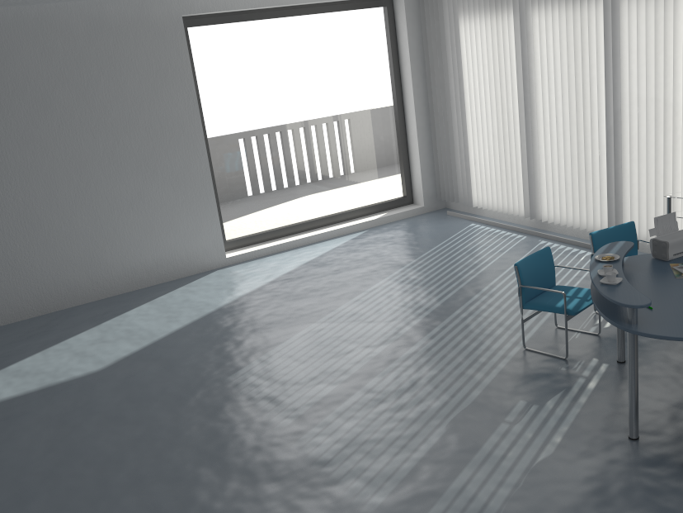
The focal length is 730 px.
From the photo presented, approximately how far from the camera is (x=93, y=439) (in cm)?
529

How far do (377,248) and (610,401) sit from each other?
4.55m

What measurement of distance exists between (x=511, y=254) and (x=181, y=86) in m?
4.21

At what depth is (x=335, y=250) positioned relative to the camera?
917cm

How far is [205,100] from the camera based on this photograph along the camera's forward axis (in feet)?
29.4

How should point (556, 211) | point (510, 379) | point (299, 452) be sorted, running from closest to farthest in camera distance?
point (299, 452)
point (510, 379)
point (556, 211)

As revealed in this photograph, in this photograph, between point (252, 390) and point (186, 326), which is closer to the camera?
point (252, 390)

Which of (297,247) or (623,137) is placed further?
(297,247)

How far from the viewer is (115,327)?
24.6 feet

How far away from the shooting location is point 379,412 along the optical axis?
5101 millimetres

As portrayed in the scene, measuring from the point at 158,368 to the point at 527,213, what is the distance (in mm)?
4821

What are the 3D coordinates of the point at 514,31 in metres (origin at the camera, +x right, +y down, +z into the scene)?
(1.96, -2.54, 8.24)

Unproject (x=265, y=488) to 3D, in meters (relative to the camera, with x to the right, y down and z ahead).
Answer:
(-0.46, 1.39, 4.40)

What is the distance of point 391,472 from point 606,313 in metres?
1.61

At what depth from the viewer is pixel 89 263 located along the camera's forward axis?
8342mm

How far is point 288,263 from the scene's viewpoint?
8.87 metres

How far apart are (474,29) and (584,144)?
2131 millimetres

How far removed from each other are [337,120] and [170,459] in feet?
19.7

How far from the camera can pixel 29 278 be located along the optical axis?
26.5 feet

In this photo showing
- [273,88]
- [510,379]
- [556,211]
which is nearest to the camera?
[510,379]

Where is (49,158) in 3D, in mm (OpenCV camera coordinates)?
(-3122, -1048, 7938)

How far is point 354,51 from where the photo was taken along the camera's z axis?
9.77 m

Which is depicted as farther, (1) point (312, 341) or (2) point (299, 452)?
(1) point (312, 341)
